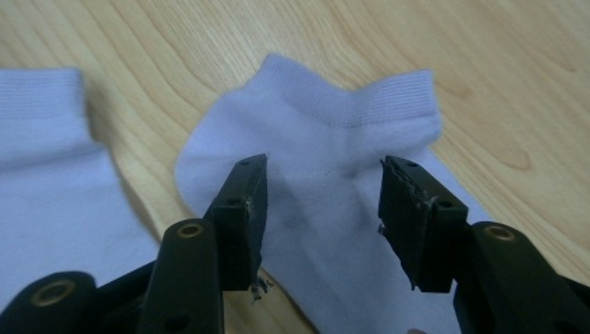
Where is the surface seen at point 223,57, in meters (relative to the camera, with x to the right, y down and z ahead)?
(-0.030, -0.045, 0.125)

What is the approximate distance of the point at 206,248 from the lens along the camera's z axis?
2.42 inches

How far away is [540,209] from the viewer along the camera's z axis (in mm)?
132

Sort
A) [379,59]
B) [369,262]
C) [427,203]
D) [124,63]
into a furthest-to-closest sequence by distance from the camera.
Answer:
[379,59] > [124,63] > [369,262] > [427,203]

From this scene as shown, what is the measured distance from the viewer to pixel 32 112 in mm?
97

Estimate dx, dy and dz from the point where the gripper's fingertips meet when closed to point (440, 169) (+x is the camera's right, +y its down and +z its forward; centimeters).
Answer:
(5.3, -0.6, 1.6)

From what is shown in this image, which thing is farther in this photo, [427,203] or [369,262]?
[369,262]

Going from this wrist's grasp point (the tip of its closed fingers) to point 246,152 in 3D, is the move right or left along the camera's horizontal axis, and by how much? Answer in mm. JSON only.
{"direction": "left", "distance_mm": 24}

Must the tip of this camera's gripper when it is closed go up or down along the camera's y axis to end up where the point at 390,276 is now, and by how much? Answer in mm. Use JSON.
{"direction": "down", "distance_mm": 29}

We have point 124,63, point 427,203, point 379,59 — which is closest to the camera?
point 427,203

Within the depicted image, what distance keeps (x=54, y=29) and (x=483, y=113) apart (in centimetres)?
18.5

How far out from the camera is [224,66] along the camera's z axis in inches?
4.90

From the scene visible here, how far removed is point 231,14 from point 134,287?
0.115m

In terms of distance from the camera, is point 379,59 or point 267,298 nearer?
point 267,298

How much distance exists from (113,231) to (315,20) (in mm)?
119

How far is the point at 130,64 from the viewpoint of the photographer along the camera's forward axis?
11.8 centimetres

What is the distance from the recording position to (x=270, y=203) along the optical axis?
0.096 metres

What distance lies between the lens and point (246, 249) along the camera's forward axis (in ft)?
0.227

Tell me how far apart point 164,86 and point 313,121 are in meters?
0.061

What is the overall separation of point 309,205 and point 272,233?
18mm

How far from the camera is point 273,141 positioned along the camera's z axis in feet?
0.334

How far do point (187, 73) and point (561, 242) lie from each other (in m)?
0.174

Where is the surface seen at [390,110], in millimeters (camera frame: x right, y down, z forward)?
(32, -19, 102)

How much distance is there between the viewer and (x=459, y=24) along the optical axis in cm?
15.1

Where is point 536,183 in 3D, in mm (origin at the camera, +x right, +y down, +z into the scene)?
(109, 7, 135)

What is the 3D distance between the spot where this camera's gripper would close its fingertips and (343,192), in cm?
1.3
